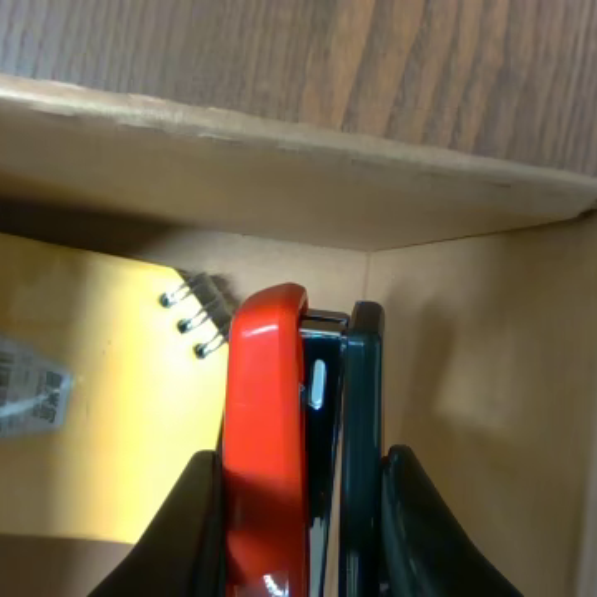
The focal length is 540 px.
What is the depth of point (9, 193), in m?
0.135
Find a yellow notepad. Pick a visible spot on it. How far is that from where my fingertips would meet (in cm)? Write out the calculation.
Where the fingertips would meet: at (292, 493), depth ≈ 9.5 cm
Yellow notepad: at (68, 403), depth ≈ 14.8 cm
Ahead = object depth − fingertip depth = 14.8 − 9.5 = 5.3 cm
Right of the fingertips ≈ -6.2 cm
Down from the fingertips ≈ -0.5 cm
Distance = √(ahead² + right² + down²) = √(5.3² + (-6.2)² + (-0.5)²) = 8.2 cm
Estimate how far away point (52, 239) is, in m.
0.156
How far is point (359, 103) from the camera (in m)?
0.176
